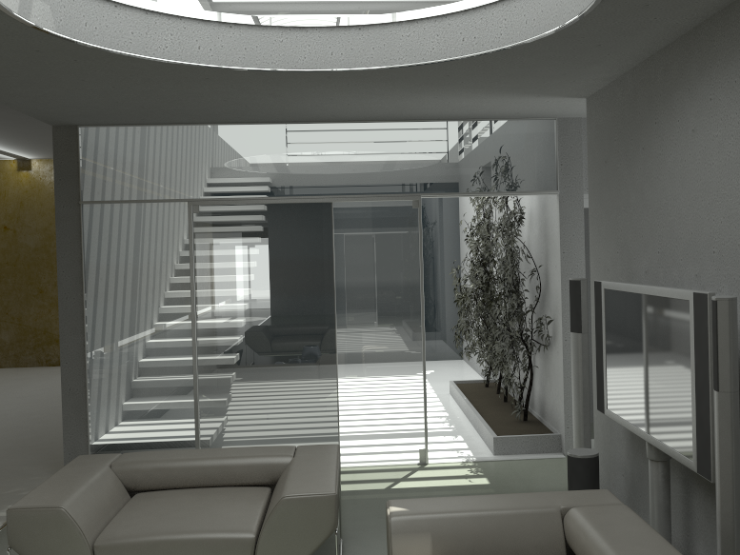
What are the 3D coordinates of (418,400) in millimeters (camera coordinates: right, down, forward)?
(383, 962, 6619)

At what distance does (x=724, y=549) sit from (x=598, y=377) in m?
1.93

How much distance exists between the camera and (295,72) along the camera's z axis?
480 centimetres

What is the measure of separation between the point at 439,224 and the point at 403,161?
20.3 feet

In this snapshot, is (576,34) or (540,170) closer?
(576,34)

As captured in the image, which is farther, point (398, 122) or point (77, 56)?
point (398, 122)

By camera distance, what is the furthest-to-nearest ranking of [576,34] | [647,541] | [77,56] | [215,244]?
[215,244] → [77,56] → [576,34] → [647,541]

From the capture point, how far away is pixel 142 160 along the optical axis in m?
6.56

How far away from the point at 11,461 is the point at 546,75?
5.40 meters

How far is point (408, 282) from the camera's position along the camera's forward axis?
259 inches

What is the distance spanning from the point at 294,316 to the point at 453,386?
334 cm

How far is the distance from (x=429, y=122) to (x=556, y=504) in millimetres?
3747

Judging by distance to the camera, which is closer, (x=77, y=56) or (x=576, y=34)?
(x=576, y=34)

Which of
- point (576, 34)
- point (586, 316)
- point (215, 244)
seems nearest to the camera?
point (576, 34)

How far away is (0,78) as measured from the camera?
4.82 metres

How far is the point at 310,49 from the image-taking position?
186 inches

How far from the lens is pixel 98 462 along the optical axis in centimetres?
465

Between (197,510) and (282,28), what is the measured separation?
8.52 ft

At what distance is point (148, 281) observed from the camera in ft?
21.6

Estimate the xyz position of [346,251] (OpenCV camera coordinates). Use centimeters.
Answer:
(-18, -20, 657)

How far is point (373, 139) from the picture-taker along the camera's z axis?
21.6ft

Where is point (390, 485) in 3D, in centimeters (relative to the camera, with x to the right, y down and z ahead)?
(15, 149, 605)

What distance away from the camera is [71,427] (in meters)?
6.61
